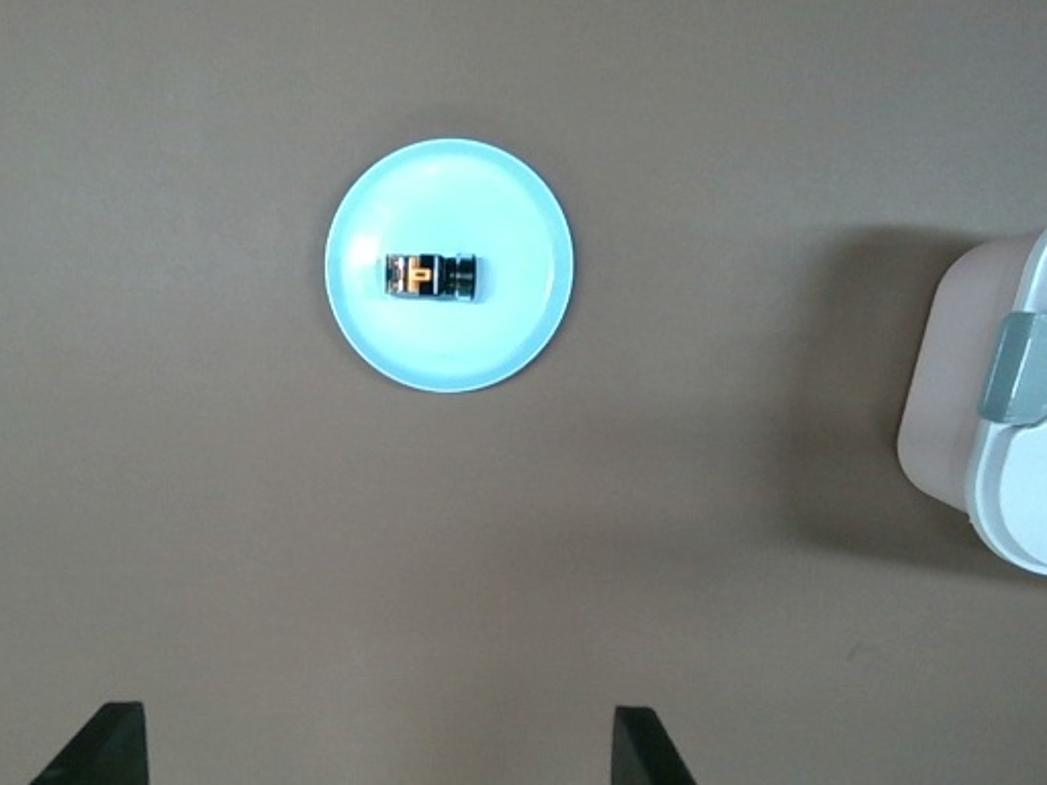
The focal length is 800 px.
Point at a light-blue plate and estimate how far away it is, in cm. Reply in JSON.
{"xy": [448, 197], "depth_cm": 59.4}
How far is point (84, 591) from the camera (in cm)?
66.5
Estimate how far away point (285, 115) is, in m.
0.59
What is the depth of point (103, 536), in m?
0.66
